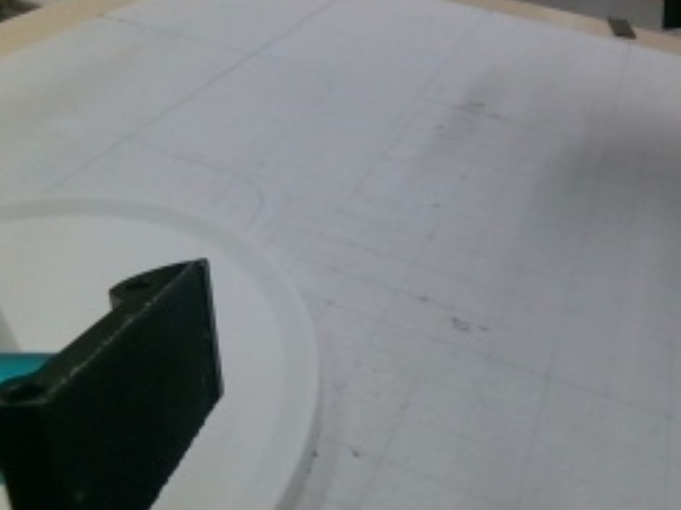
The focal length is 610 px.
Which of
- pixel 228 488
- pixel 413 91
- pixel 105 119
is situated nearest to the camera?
pixel 228 488

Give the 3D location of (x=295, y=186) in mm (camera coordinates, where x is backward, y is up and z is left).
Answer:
(-325, 36, 22)

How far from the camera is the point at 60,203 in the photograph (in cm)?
29.1

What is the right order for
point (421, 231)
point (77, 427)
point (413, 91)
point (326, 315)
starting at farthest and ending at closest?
point (413, 91) → point (421, 231) → point (326, 315) → point (77, 427)

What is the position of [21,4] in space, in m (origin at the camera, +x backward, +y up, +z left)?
(-2.007, 0.765, 0.960)

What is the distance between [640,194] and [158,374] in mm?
318

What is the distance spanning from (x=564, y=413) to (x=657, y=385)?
44 mm

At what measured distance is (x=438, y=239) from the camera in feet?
0.967

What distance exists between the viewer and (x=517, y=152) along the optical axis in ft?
1.179

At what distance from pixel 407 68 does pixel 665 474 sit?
329 mm

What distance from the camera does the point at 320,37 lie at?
0.477 meters

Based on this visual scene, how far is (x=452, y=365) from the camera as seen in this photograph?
236 millimetres

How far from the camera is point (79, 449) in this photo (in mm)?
68

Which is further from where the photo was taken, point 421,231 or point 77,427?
point 421,231

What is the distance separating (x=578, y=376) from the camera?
0.760ft

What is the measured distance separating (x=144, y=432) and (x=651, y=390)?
0.690ft

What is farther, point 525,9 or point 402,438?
point 525,9

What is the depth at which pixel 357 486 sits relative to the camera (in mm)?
198

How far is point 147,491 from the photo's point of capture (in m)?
0.080

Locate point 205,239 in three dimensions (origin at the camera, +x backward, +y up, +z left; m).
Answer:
(-0.277, 0.007, 0.057)

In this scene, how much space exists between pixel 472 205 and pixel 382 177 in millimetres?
52

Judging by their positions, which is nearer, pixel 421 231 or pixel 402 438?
pixel 402 438

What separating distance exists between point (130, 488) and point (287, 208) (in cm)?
24.0
